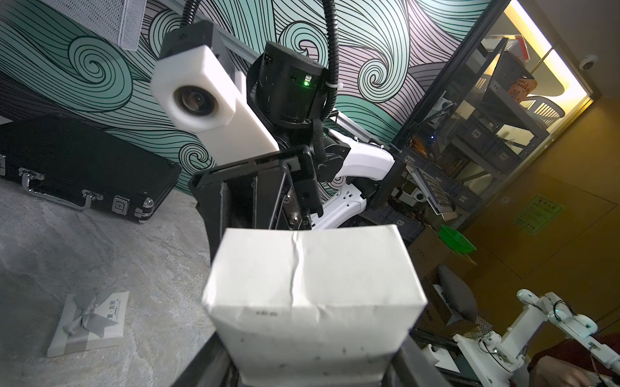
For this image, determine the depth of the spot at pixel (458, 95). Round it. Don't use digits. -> sixty-three centimetres
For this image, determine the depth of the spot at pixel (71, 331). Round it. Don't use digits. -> twenty-nine centimetres
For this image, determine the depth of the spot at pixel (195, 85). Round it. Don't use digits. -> ten centimetres
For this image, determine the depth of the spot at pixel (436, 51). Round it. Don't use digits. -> sixty-two centimetres
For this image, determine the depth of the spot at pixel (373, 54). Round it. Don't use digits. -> sixty centimetres
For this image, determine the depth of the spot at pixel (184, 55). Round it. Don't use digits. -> ten centimetres
